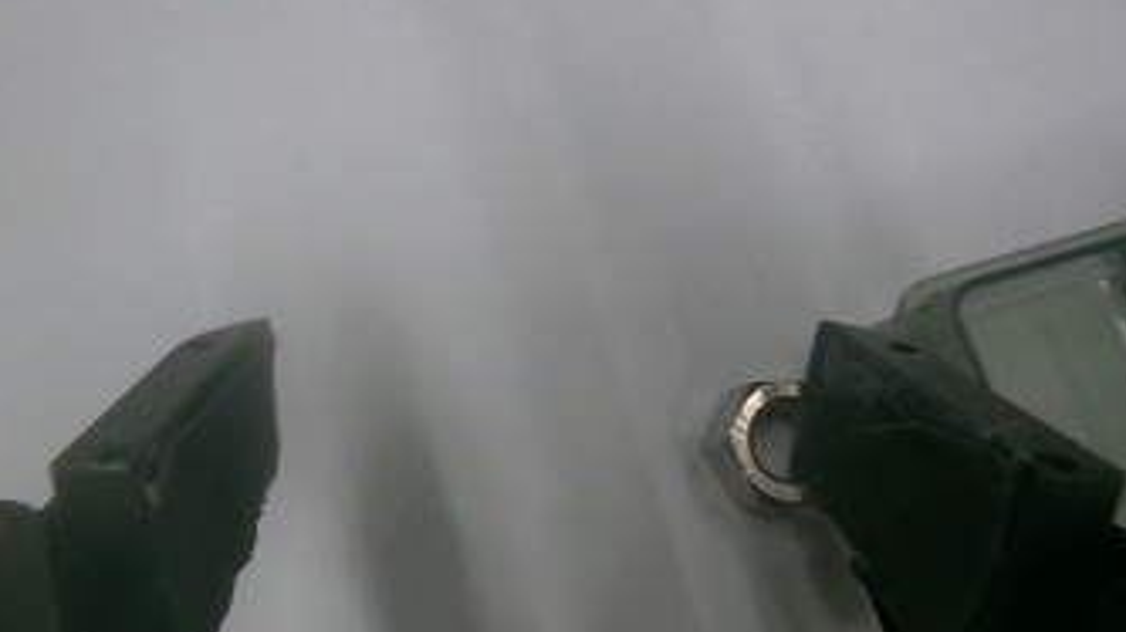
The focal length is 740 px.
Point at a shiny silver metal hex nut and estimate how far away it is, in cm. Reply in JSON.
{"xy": [759, 400], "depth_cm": 12.5}
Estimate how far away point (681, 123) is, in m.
0.148
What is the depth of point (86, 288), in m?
0.142
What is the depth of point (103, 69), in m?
0.151
